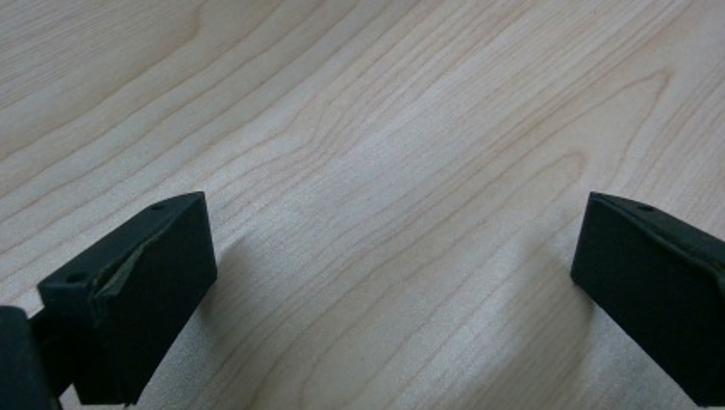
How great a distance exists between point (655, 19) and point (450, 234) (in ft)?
0.469

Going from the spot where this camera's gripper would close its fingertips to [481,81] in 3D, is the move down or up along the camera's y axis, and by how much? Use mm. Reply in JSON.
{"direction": "up", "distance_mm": 58}

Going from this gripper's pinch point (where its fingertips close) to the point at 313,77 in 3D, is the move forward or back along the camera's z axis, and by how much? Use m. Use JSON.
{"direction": "forward", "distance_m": 0.036}

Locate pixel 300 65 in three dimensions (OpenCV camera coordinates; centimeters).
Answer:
(-2.6, -5.7, 15.2)

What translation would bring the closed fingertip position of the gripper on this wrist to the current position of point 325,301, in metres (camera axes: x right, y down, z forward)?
(-0.021, 0.022, 0.002)

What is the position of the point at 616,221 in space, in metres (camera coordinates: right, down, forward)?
(0.055, 0.003, 0.079)

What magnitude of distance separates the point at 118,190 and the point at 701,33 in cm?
24.4

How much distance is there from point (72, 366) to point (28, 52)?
15.7 centimetres

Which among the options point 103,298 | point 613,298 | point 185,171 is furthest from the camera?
point 185,171

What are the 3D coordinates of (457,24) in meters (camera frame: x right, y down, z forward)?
(0.041, -0.079, 0.162)

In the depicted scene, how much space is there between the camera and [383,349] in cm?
11.0

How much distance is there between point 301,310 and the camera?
0.114 meters

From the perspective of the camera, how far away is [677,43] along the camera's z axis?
159 mm

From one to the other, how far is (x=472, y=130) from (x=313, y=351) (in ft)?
0.315

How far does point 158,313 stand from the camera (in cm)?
7.4

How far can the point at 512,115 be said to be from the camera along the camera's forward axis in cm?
14.3

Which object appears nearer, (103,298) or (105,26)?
(103,298)

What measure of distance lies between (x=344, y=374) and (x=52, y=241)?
10.5 cm

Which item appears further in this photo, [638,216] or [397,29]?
[397,29]

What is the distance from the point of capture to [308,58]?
0.153 meters

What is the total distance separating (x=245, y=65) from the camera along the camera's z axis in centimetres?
15.1

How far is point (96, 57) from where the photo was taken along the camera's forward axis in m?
0.152

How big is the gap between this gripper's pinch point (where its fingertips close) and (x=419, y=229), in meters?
0.015

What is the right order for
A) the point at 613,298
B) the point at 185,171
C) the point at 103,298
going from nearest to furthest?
1. the point at 103,298
2. the point at 613,298
3. the point at 185,171

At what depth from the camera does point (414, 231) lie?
125 millimetres

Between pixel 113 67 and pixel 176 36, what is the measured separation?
0.092 ft

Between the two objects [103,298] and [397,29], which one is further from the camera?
[397,29]
